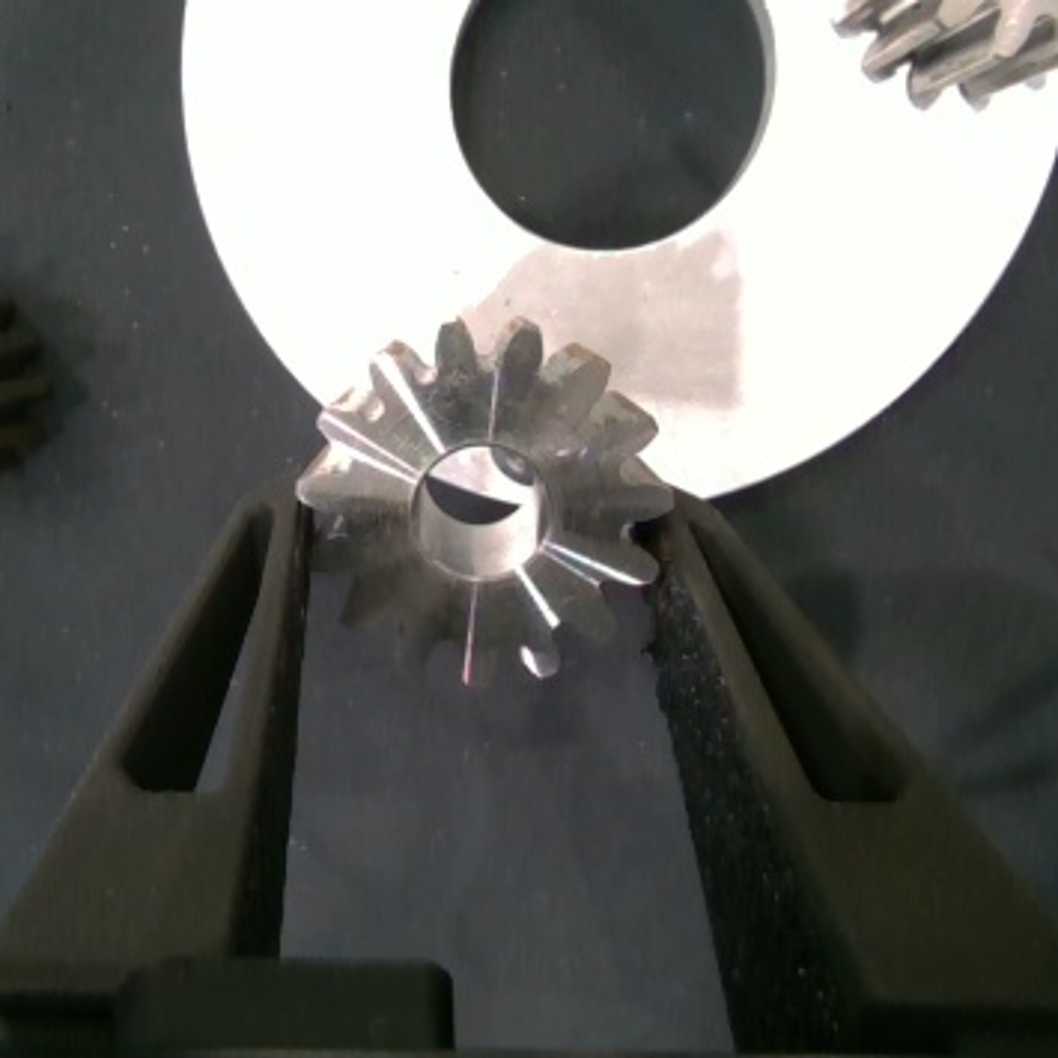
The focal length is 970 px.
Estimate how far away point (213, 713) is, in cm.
9.4
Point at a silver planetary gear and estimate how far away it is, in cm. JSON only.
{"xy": [979, 46], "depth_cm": 14.1}
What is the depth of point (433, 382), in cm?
10.9
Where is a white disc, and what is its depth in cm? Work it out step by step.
Position in the image: (767, 323)
Edges: (216, 247), (1014, 247)
Apparent size = 1014 - 216 = 798 px
Physical size ≈ 13.3 cm
Depth = focal length × physical size / apparent size = 970 × 13.3 / 798 = 16.2 cm
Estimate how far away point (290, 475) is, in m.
0.12
